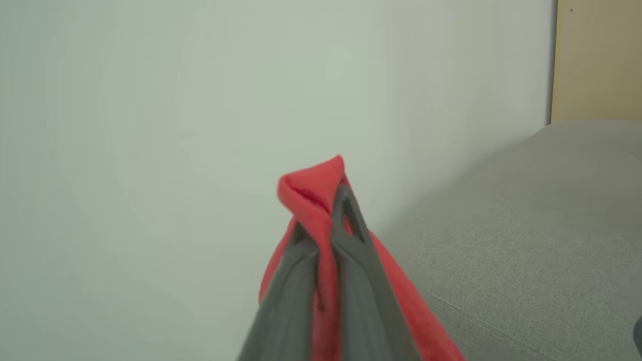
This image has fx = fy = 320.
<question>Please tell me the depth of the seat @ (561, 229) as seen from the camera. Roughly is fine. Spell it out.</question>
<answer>Fifty-two centimetres</answer>
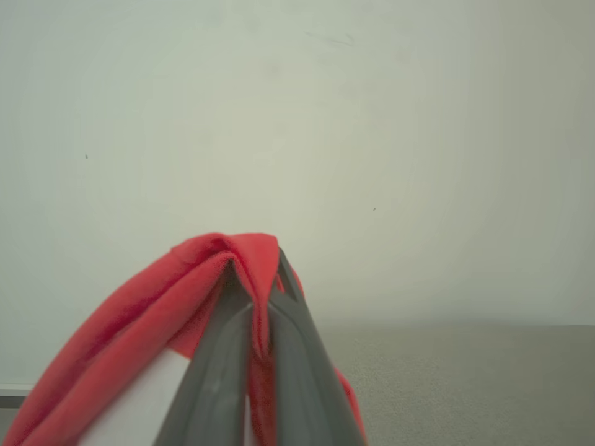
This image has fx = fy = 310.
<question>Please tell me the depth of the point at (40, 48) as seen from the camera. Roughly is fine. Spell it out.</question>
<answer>Forty-four centimetres</answer>
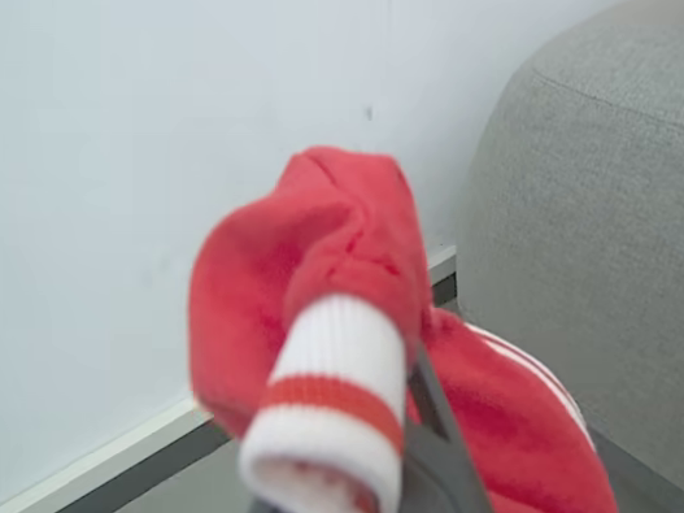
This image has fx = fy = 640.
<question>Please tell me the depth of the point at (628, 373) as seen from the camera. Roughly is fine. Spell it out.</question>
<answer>Thirty-seven centimetres</answer>
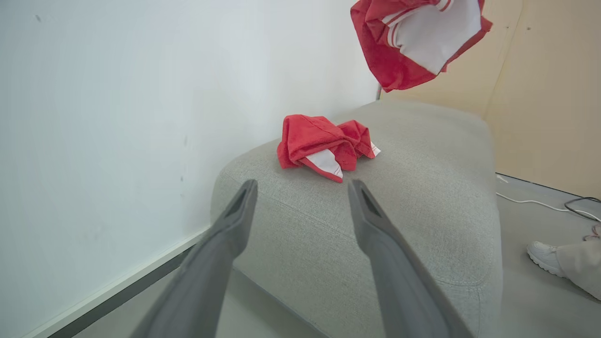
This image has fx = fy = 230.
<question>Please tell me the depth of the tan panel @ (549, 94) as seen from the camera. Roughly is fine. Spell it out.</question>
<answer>One hundred one centimetres</answer>
